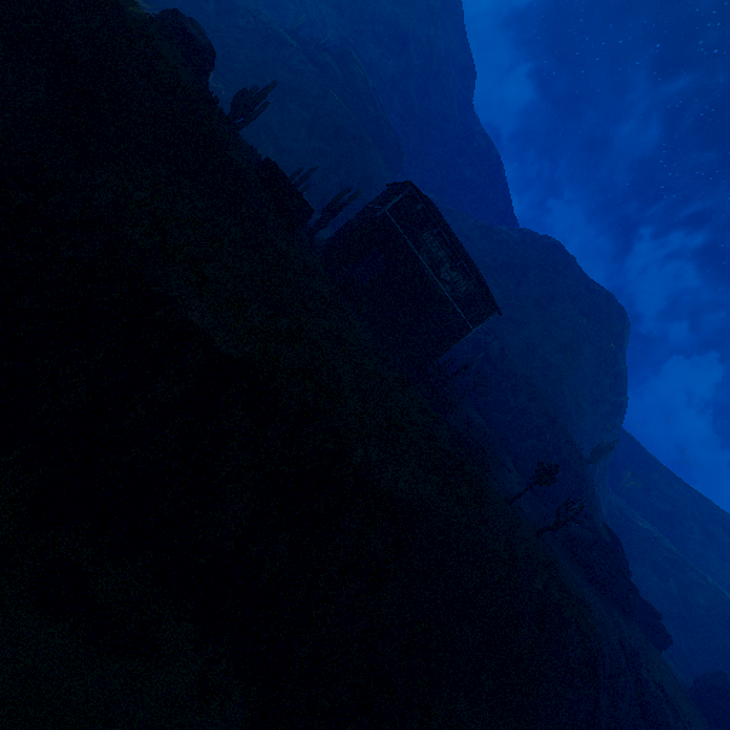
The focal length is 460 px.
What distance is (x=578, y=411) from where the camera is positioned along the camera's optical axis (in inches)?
2235

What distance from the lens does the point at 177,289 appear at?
533 inches

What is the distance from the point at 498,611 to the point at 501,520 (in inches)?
174

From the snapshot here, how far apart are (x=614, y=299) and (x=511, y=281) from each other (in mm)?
21988

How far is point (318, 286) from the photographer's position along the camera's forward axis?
21.5 metres

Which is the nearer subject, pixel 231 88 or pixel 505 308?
pixel 231 88

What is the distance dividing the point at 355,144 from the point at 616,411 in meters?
52.5

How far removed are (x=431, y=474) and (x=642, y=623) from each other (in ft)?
100

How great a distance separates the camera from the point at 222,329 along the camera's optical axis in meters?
14.0

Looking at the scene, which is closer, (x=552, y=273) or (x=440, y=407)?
(x=440, y=407)

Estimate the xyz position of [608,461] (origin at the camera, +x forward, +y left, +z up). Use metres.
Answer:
(68.08, -38.00, -15.04)

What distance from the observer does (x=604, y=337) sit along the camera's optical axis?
65854mm

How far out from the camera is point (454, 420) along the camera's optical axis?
33.7 meters

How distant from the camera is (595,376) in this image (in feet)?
202

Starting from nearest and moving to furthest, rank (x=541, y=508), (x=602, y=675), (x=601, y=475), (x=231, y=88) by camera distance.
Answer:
(x=602, y=675), (x=541, y=508), (x=231, y=88), (x=601, y=475)

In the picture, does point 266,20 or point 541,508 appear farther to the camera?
point 266,20

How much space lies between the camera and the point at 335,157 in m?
54.0

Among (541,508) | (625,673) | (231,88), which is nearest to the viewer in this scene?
(625,673)

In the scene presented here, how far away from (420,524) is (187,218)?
1343 cm

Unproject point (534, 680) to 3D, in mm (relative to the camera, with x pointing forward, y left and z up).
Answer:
(16964, -6605, -12272)

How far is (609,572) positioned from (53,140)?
126 ft

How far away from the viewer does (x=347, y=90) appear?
6134cm

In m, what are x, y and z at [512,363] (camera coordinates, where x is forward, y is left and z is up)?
(48.08, -16.04, 0.17)
